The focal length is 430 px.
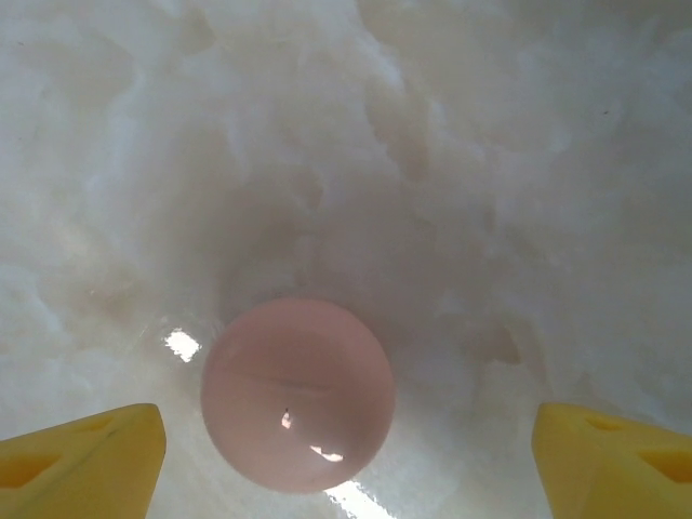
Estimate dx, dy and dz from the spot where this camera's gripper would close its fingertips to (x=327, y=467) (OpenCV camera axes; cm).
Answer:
(-0.5, 1.4, 0.9)

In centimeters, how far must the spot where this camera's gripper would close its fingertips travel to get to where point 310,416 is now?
1.2

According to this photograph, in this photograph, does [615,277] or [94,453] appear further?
[615,277]

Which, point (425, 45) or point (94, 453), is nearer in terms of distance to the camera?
point (94, 453)

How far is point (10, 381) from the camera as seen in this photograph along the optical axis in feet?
0.427

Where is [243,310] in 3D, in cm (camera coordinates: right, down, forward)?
(-2.9, 1.3, 12.1)

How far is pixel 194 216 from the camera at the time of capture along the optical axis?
121 millimetres

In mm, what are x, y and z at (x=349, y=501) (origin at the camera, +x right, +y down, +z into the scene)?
(1, 68, 120)

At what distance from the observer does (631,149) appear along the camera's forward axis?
10.8 cm

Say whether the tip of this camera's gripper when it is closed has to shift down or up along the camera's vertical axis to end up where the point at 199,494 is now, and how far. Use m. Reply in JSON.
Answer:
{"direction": "down", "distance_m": 0.033}

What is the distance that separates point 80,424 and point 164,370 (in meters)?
0.044

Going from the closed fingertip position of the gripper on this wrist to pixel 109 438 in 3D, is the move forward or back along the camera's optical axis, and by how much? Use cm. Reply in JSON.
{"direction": "back", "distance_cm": 1.8}

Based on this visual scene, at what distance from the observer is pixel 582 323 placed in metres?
0.111

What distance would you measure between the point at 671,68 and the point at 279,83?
10.1cm

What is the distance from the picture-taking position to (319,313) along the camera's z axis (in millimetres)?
107

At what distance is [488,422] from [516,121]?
0.264 feet

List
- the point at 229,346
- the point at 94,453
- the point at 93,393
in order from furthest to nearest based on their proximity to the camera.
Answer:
the point at 93,393 > the point at 229,346 > the point at 94,453

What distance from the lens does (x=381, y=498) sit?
0.119 m

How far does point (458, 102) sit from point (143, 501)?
0.389ft

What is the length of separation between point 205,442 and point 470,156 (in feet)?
0.362

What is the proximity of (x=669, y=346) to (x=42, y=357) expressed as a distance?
0.583 ft

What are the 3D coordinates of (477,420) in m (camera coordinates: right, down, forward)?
(0.036, 0.042, 0.115)

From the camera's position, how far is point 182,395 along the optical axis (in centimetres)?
12.4

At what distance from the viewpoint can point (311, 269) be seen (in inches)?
4.65

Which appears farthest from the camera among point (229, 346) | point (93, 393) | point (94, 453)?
point (93, 393)

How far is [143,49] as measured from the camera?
12.0 cm

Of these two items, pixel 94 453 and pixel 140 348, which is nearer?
pixel 94 453
